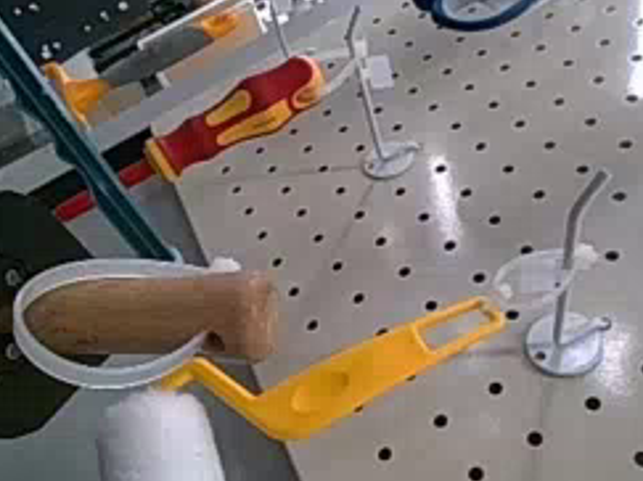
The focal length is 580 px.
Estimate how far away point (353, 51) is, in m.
0.301
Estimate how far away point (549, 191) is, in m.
0.316
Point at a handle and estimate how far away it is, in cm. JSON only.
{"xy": [273, 93], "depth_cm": 29.2}
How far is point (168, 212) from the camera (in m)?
0.454
